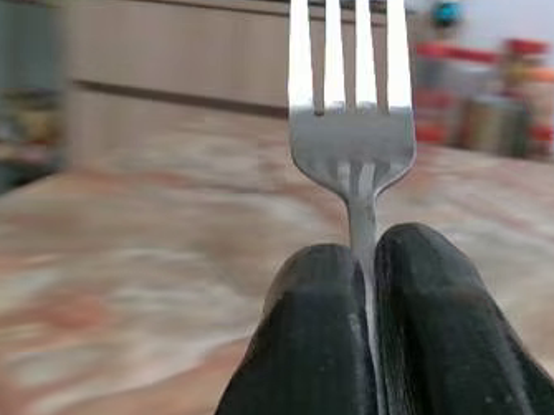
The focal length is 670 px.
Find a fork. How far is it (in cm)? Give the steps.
Location: (353, 149)
Opposite edges: (292, 154), (414, 147)
Apparent size = √((414 − 292)² + (154 − 147)²) = 122 px
True size ≈ 2.3 cm
Depth = focal length × true size ÷ apparent size = 670 × 2.3 ÷ 122 = 12.6 cm
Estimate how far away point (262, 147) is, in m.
0.857
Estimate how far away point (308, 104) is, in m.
0.135
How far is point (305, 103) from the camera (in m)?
0.136
